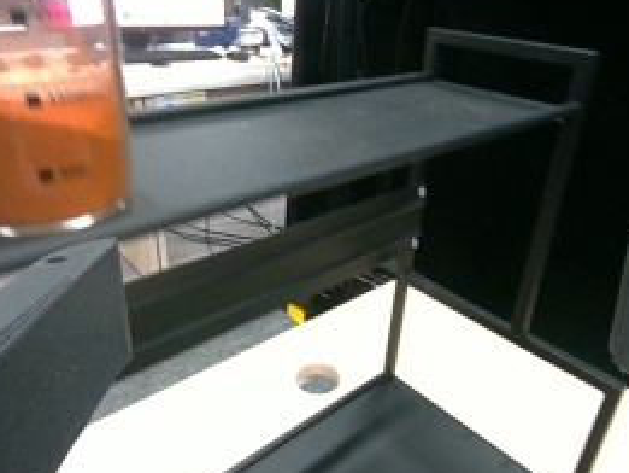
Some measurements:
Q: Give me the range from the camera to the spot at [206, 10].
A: about 1818 millimeters
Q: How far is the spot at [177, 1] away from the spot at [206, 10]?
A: about 102 millimeters
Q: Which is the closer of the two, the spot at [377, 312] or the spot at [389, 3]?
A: the spot at [377, 312]
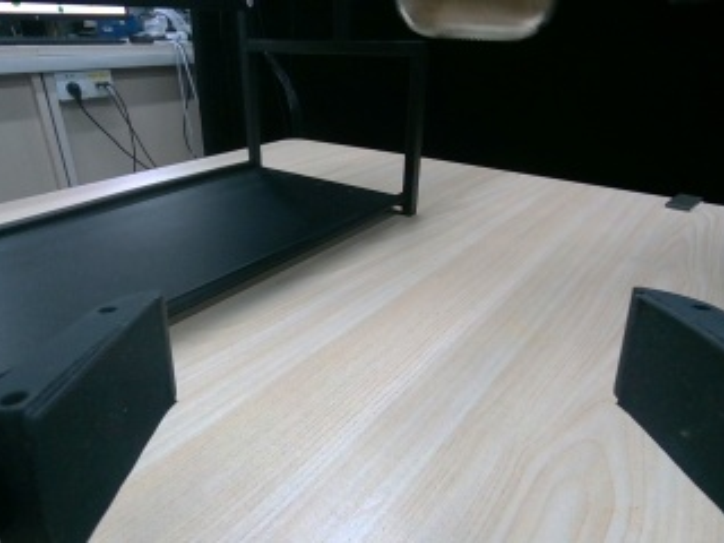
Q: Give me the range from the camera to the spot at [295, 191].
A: about 471 millimeters
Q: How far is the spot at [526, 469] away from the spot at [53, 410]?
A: about 161 millimeters
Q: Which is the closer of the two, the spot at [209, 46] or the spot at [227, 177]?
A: the spot at [227, 177]
